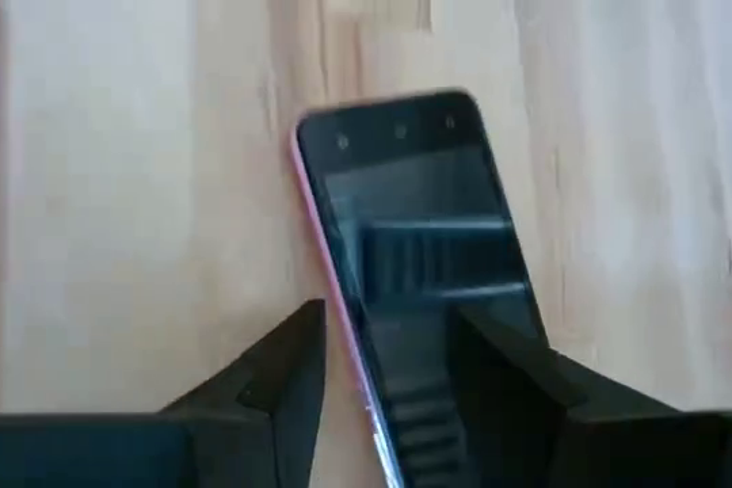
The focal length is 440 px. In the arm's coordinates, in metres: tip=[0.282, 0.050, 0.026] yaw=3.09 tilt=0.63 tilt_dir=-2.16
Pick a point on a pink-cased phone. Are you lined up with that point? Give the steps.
Pink-cased phone: pixel (351, 343)
Going straight down, the gripper lands at: (346, 321)
Error right in the image ≈ 0.003 m
Error up in the image ≈ -0.007 m
Image right, in the arm's axes = (cos(yaw), sin(yaw)) = (cos(3.09), sin(3.09)) = (-0.999, 0.052)
Image up, in the arm's axes = (-sin(yaw), cos(yaw)) = (-0.052, -0.999)
Move = error right · image right + error up · image up = 0.003 · (-0.999, 0.052) + (-0.007) · (-0.052, -0.999) = (-0.003, 0.007) m
Goal = tip + move = (0.282, 0.050) + (-0.003, 0.007) = (0.279, 0.057) m
Length of the move = √((-0.003)² + 0.007²) = 0.008 m
Lined up (within 0.02 m)? 0.008 < 0.02, so yes
